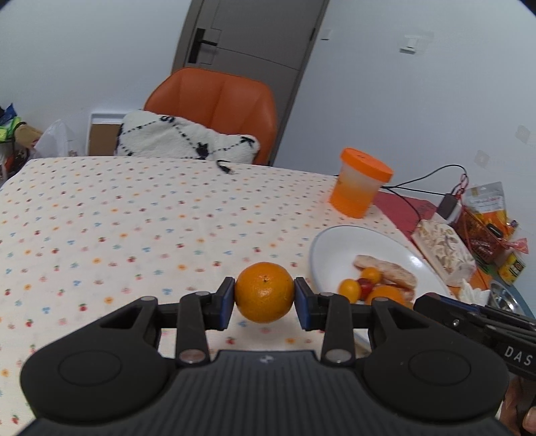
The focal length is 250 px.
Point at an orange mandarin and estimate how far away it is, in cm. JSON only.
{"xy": [265, 292], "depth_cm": 13.2}
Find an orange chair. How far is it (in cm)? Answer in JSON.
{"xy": [214, 101], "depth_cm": 81.0}
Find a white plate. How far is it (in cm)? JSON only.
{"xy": [338, 241], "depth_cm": 30.4}
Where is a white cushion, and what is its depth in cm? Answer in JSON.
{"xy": [188, 138], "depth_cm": 72.2}
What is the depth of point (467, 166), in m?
0.67
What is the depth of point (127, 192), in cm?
30.4
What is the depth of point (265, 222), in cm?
34.1
